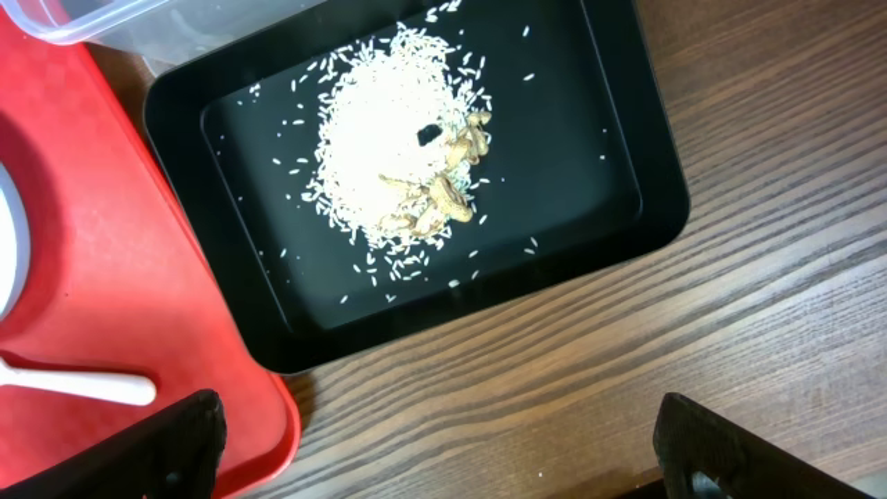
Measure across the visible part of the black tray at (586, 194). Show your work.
Physical size ≈ 27.0 cm
Edge pixels: (193, 227), (651, 70)
Apparent size = √((651 − 193)² + (227 − 70)²) = 484 px
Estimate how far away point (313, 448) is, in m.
0.32
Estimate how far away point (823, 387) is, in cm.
29.8
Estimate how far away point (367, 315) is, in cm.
30.1
